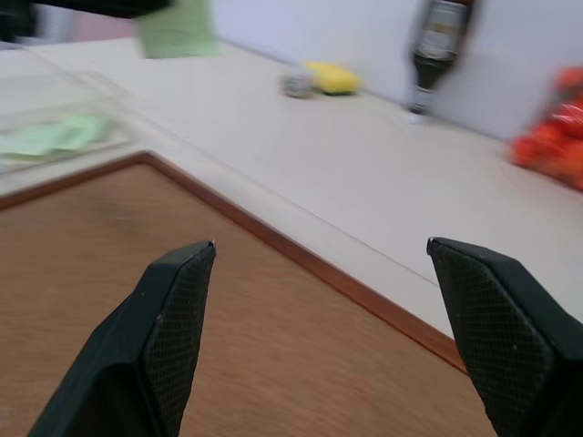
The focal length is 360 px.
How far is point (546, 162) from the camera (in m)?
0.49
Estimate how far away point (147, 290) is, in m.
0.07
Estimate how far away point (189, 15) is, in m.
0.22
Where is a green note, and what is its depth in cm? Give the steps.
Position in the image: (177, 31)
Edge pixels: (136, 31), (212, 26)
Apparent span = √((212 - 136)² + (31 - 26)²) = 76 px
Real span ≈ 4.7 cm
Distance from the camera = focal length · real span / apparent span = 360 · 4.7 / 76 = 22.3 cm
